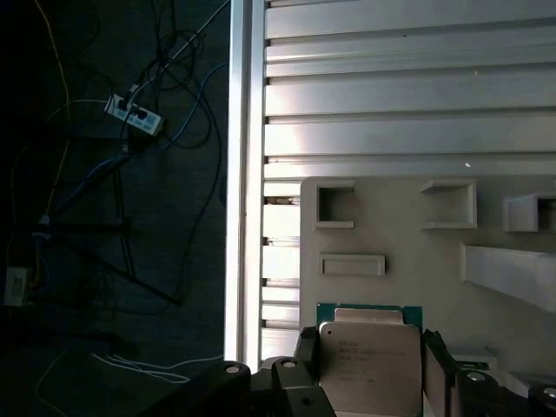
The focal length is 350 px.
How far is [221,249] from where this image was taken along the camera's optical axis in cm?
118.9

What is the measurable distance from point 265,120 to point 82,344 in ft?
4.218

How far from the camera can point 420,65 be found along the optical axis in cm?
31.9

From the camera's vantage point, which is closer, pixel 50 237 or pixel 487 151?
pixel 487 151

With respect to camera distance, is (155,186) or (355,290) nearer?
(355,290)

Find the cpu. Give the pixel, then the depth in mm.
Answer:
(369, 352), 145 mm

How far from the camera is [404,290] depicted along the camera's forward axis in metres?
0.304

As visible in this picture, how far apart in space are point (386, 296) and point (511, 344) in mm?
109

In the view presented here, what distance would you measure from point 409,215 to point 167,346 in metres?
1.127

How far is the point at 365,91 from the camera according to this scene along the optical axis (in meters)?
0.326

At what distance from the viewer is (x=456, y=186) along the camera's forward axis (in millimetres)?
272

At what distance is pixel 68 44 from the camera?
1318mm

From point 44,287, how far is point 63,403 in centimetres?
43.9

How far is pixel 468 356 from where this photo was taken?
0.276m

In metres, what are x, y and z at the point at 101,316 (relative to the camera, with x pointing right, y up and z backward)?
(-0.641, -0.372, -1.251)

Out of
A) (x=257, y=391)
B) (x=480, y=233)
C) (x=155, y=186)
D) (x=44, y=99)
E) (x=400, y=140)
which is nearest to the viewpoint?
(x=257, y=391)

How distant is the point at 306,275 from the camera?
0.320 meters

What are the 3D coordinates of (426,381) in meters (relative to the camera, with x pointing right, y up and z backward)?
(0.061, -0.068, -0.138)
